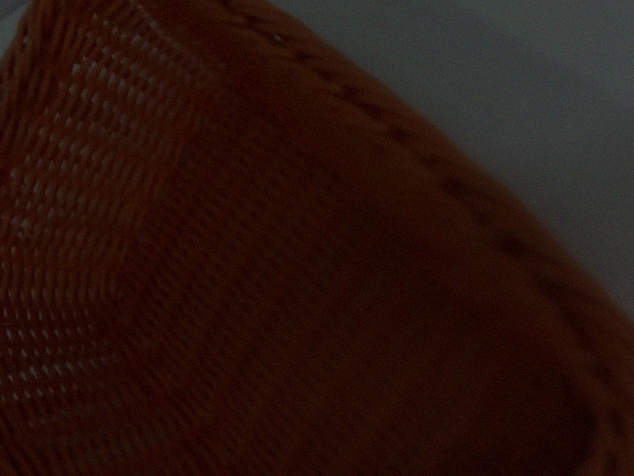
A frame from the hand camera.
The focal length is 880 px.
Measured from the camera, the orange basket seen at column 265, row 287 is 0.368 meters away.
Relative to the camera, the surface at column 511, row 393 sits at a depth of 0.297 meters.
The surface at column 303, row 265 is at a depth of 0.359 meters.
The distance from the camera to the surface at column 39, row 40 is 0.347 meters.
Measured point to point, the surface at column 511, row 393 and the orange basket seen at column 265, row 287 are 0.116 meters apart.
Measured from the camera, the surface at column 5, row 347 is 0.380 meters away.
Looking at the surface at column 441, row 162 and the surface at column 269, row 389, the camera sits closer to the surface at column 441, row 162.
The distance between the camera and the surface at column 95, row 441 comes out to 0.361 meters.
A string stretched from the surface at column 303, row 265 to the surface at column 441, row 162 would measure 0.128 meters.
